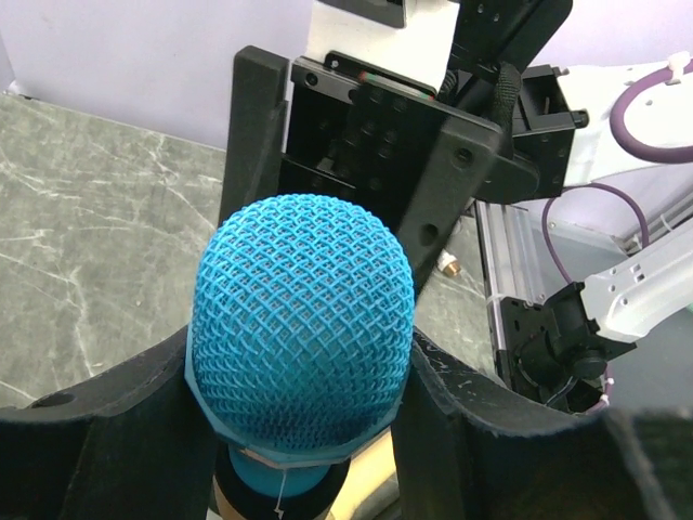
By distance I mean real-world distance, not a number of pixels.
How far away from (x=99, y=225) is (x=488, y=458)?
57.4 cm

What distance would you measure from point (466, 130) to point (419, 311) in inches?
17.78

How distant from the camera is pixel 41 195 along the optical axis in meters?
0.54

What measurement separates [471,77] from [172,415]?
0.22 m

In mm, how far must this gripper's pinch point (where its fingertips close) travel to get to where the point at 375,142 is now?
87

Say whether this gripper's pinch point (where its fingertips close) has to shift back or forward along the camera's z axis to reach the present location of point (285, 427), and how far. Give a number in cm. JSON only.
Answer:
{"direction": "back", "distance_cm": 6.2}

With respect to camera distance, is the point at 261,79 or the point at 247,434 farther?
the point at 261,79

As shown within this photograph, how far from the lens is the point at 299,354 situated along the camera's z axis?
81 millimetres

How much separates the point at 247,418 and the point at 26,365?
17.87 inches

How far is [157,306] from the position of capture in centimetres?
50.6

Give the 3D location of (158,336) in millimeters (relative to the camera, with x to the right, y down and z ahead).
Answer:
(-199, 81, 487)

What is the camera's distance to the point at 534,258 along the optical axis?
730mm

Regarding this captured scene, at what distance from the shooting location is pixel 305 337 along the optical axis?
81 millimetres

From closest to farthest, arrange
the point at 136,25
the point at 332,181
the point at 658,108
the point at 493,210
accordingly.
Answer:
the point at 332,181 < the point at 658,108 < the point at 136,25 < the point at 493,210

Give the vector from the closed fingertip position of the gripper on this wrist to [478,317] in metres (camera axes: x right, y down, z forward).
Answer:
(0.188, 0.059, 0.484)

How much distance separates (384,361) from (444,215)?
10.9 centimetres

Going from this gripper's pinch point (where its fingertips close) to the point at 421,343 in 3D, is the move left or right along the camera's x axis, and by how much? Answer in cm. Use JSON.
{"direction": "right", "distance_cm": 3.0}

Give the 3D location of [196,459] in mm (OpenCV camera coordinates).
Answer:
(-36, 48, 109)

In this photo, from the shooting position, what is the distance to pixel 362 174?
0.688ft

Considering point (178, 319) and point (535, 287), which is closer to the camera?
point (178, 319)

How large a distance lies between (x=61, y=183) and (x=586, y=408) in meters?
0.71

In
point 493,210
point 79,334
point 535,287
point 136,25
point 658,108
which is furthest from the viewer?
point 493,210

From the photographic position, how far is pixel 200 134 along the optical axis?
0.69 m

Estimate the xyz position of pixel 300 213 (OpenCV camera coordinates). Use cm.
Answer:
(-0.9, -0.9, 8.8)

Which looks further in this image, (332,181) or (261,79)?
(332,181)

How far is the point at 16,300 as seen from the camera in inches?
18.20

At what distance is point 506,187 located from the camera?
279mm
